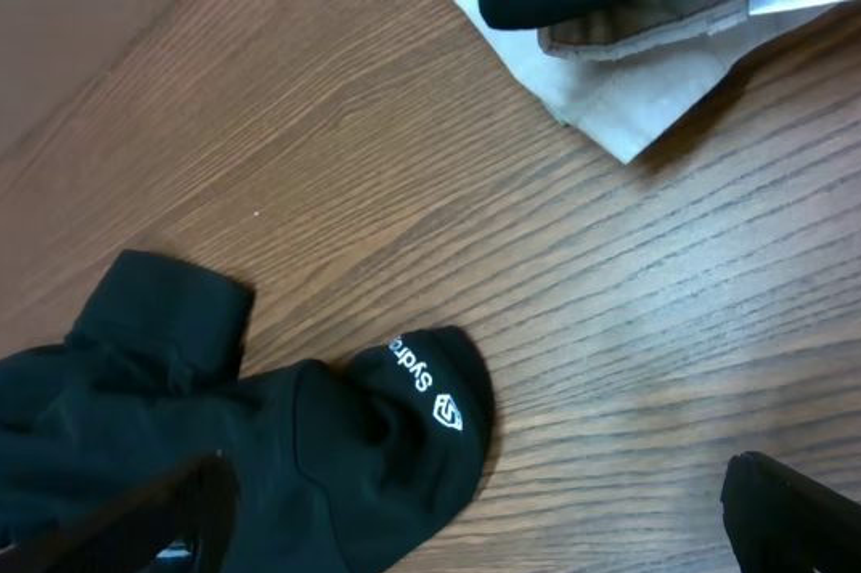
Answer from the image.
Q1. Does the black fabric @ (x=352, y=451) lie left or right of the jaws? Tell me briefly.
A1. Left.

Q2. Along the approach direction, how far is the sleeve @ (x=159, y=326) past the fingertips? Tell me briefly.
A2. 23.8 centimetres along the approach axis.

Q3. How much left-right adjustment before the fingers are lined up with the sleeve @ (x=159, y=326)? Answer in a sentence.
A3. My estimate is 22.0 centimetres left.

